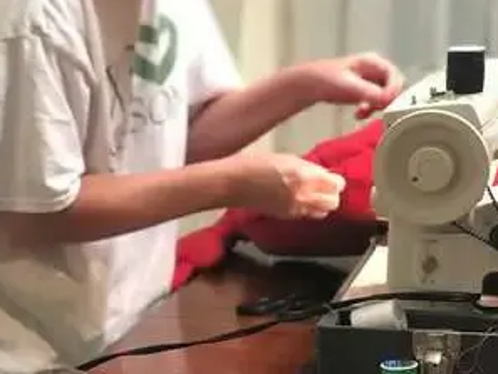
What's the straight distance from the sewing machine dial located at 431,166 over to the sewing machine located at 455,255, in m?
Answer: About 0.111 m.
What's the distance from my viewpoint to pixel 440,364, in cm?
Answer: About 232.5 cm.
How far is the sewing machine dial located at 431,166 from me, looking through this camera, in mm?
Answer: About 2335 mm.
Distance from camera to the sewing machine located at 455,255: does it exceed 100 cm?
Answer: Yes.
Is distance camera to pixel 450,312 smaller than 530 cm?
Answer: Yes.
